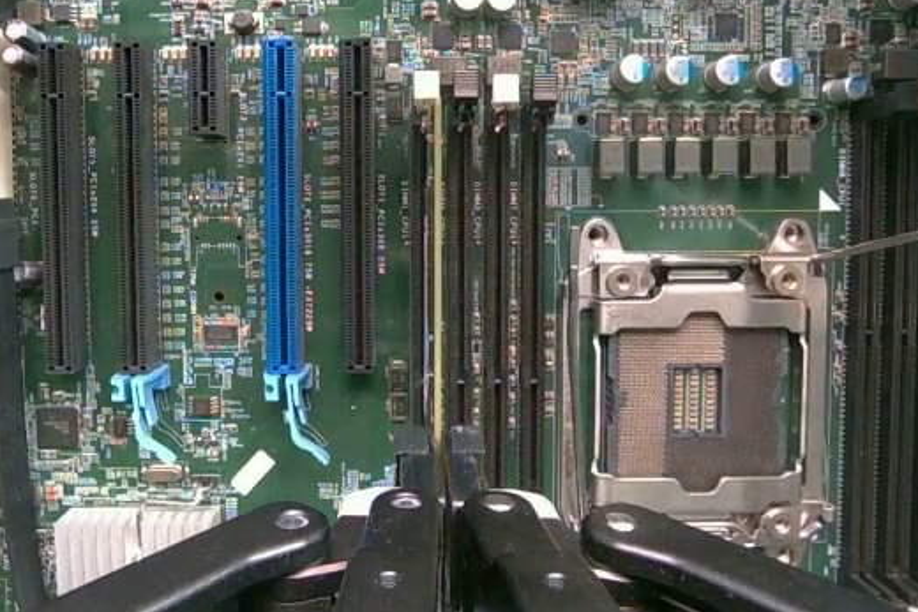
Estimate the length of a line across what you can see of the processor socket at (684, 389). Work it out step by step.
Physical size ≈ 7.4 cm
Edge pixels: (574, 392), (826, 386)
Size in pixels = √((826 − 574)² + (392 − 386)²) = 252 px
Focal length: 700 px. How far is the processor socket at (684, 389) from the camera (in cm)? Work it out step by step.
Depth = focal length × physical size ÷ size in pixels = 700 × 7.4 ÷ 252 = 20.6 cm
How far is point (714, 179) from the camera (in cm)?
19.9
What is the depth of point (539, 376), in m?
0.200
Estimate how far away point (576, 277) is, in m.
0.199
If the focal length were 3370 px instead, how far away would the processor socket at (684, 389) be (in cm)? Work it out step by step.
Depth = focal length × physical size ÷ size in pixels = 3370 × 7.4 ÷ 252 = 99.0 cm
